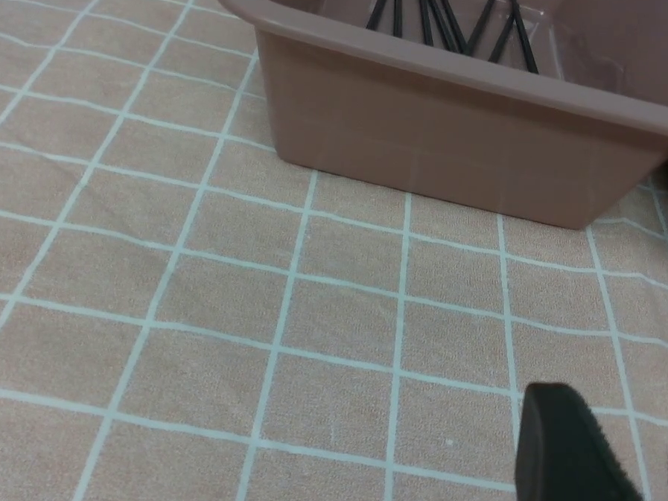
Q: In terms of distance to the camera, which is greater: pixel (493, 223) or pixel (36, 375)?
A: Pixel (493, 223).
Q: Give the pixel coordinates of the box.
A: (482, 138)
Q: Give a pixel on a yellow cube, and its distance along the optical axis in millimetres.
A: No yellow cube visible.
